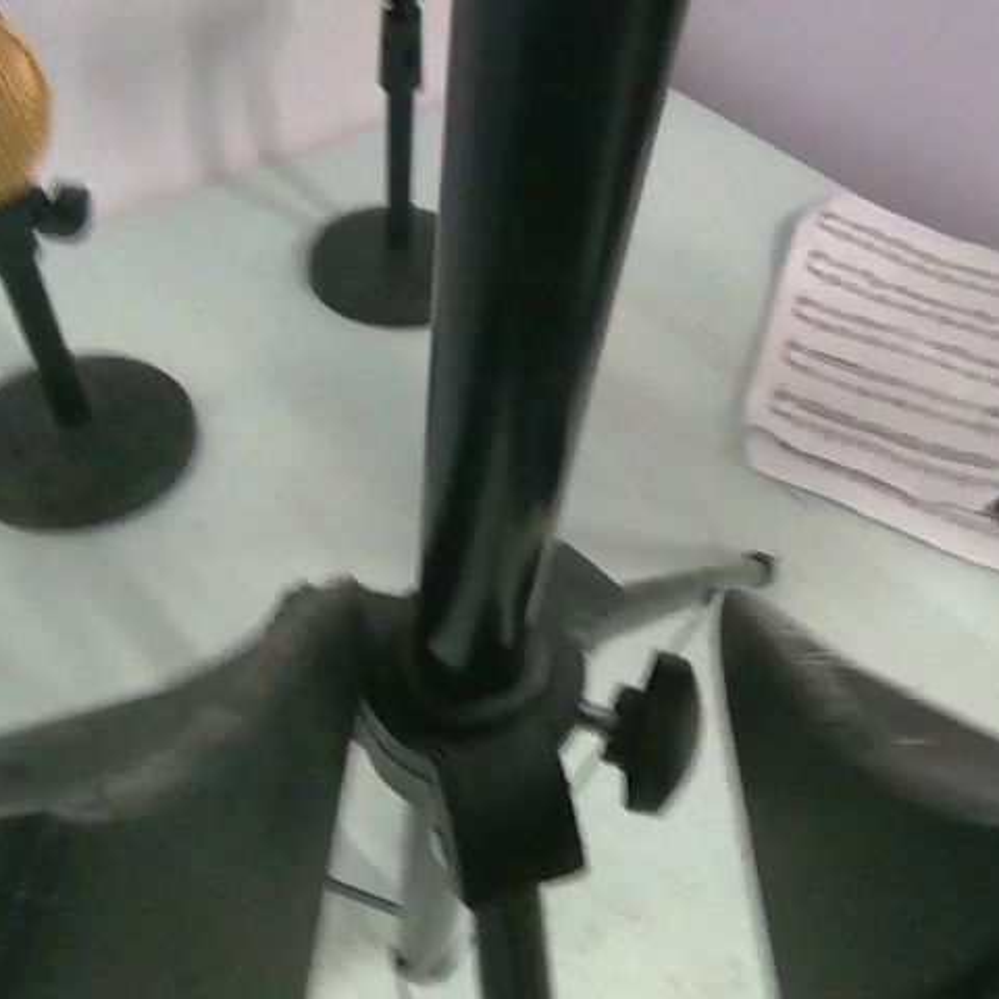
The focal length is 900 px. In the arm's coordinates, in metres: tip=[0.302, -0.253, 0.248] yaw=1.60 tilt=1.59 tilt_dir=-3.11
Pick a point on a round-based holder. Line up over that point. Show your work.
Round-based holder: pixel (53, 477)
Going straight down, the gripper lands at: (533, 626)
Error right in the picture: about -0.203 m
Error up in the picture: about 0.200 m
Picture right, in the arm's axes = (cos(yaw), sin(yaw)) = (cos(1.60), sin(1.60)) = (-0.029, 1.000)
Picture up, in the arm's axes = (-sin(yaw), cos(yaw)) = (-1.000, -0.029)
Move = error right * picture right + error up * picture up = -0.203 * (-0.029, 1.000) + 0.200 * (-1.000, -0.029) = (-0.194, -0.209) m
Goal = tip + move = (0.302, -0.253) + (-0.194, -0.209) = (0.108, -0.462) m
Distance to move = sqrt((-0.194)^2 + (-0.209)^2) = 0.285 m
Lined up before moving (within 0.02 m)? 0.285 >= 0.02, so no
